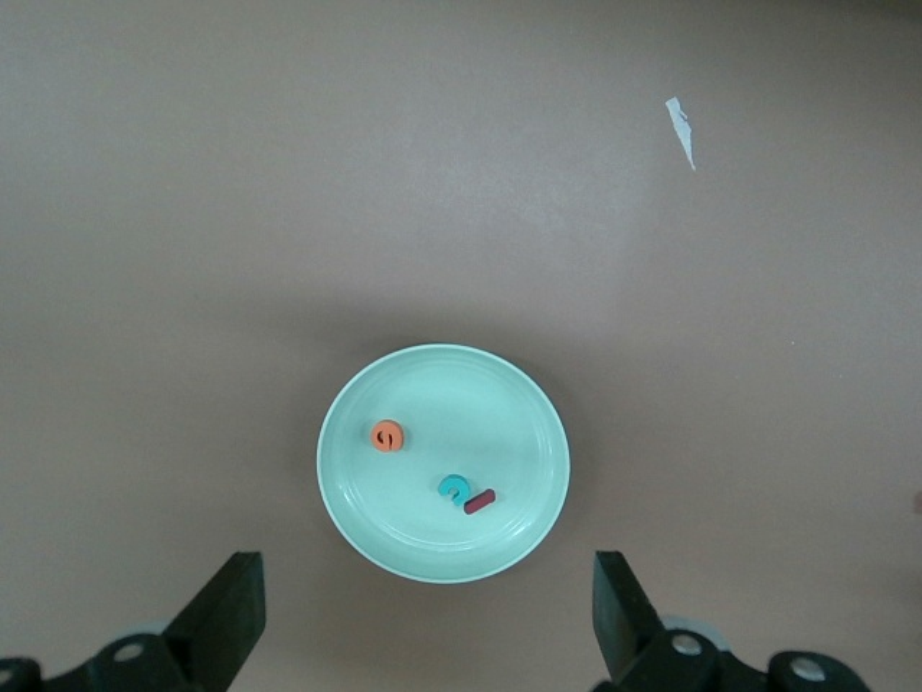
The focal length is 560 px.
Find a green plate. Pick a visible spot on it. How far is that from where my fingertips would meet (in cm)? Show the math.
Where the fingertips would meet: pixel (430, 563), depth ~ 16.4 cm
Green plate: pixel (476, 418), depth ~ 44.8 cm
Ahead = object depth - fingertip depth = 44.8 - 16.4 = 28.4 cm
Right of the fingertips ~ 1.9 cm
Down from the fingertips ~ -0.9 cm
Total distance = sqrt(ahead**2 + right**2 + down**2) = sqrt(28.4**2 + 1.9**2 + (-0.9)**2) = 28.5 cm
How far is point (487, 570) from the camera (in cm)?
45.4
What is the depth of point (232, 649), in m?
0.129
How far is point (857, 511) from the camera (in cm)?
46.4
